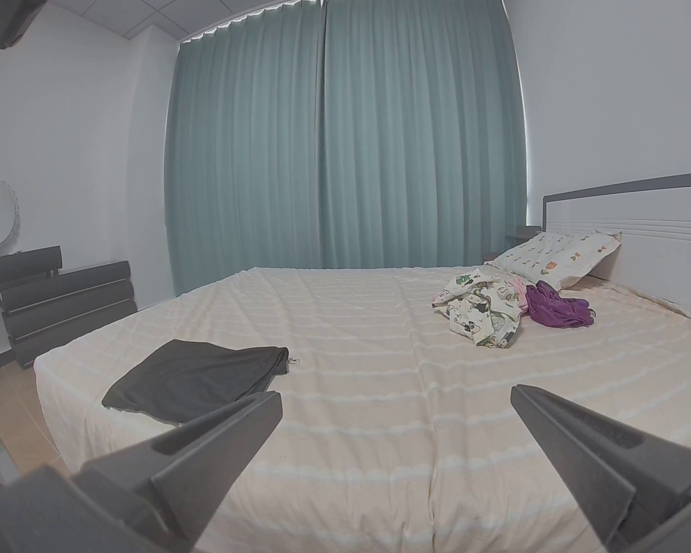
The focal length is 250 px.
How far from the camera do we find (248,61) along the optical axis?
72.28 inches

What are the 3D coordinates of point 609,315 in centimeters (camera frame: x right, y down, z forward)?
(75.6, 12.7, 48.7)

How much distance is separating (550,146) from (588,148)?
0.404 meters

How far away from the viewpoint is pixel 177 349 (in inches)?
20.24

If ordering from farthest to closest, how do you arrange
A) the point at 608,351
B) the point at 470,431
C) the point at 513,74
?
1. the point at 513,74
2. the point at 608,351
3. the point at 470,431

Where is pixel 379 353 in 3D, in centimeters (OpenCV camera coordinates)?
(7.1, 16.8, 53.7)

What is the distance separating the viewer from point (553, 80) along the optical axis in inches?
36.85

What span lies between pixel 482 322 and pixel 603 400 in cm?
31.0

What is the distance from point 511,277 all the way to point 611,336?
0.645 metres

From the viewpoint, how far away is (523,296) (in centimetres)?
61.2

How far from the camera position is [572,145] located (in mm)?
904

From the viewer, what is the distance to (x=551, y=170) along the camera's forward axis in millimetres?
1158

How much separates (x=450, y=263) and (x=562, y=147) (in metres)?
1.111

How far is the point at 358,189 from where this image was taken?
6.052 feet

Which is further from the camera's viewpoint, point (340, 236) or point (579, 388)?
point (340, 236)

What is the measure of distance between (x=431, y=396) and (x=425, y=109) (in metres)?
1.948

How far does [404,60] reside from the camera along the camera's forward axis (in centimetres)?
155.4

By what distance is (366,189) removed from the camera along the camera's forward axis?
183.1 centimetres

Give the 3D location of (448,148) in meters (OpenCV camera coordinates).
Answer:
(0.736, -0.946, 1.622)

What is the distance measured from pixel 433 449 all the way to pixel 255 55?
9.408 ft

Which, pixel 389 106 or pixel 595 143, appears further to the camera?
pixel 389 106

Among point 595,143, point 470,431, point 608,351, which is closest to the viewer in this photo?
point 470,431
